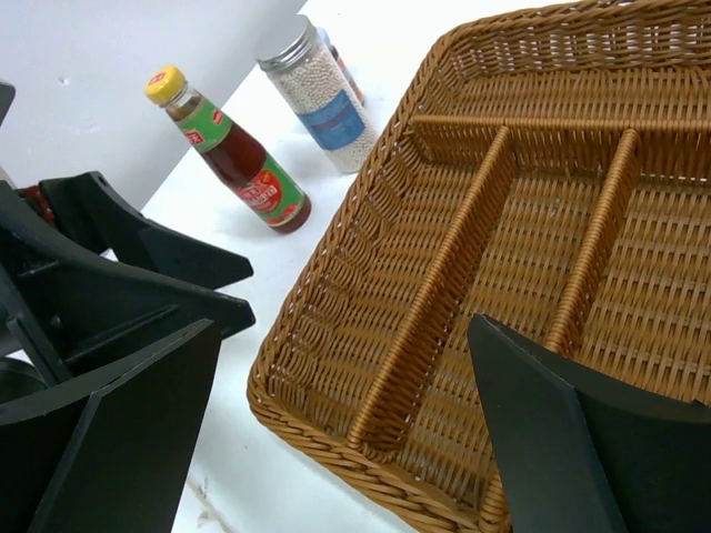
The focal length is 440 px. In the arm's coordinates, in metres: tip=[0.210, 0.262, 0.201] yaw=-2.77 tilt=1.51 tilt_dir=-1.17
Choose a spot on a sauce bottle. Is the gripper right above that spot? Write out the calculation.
Sauce bottle: pixel (228, 150)
Where the gripper would land: (478, 444)
Gap right in the image ≈ -0.150 m
Gap up in the image ≈ 0.242 m
Image right, in the arm's axes = (cos(yaw), sin(yaw)) = (cos(-2.77), sin(-2.77)) = (-0.932, -0.363)
Image up, in the arm's axes = (-sin(yaw), cos(yaw)) = (0.363, -0.932)
Move = gap right × image right + gap up × image up = -0.150 × (-0.932, -0.363) + 0.242 × (0.363, -0.932) = (0.228, -0.171) m
Target = tip + move = (0.210, 0.262) + (0.228, -0.171) = (0.438, 0.091) m
Length of the move = √(0.228² + (-0.171)²) = 0.285 m
Lined up (within 0.02 m)? 0.285 ≥ 0.02, so no
